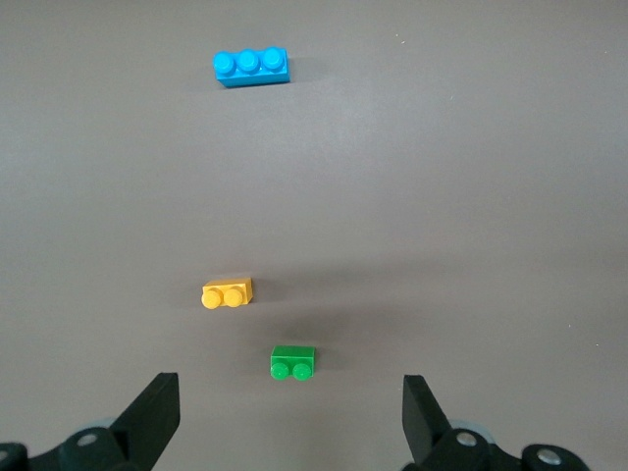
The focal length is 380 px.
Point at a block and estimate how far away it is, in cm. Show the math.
Position in the image: (247, 68)
Opposite edges: (215, 70), (288, 63)
Size in pixels = sqrt((288 - 215)^2 + (70 - 63)^2) = 73 px
Actual size ≈ 9.3 cm
Depth = focal length * actual size / size in pixels = 380 * 9.3 / 73 = 48.4 cm
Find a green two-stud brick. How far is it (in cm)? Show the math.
Position in the image: (290, 360)
Opposite edges: (271, 363), (314, 363)
Size in pixels = 314 - 271 = 43 px
Actual size ≈ 6.2 cm
Depth = focal length * actual size / size in pixels = 380 * 6.2 / 43 = 54.8 cm
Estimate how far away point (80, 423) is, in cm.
62.2
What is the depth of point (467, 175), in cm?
54.3
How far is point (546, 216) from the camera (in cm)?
54.8
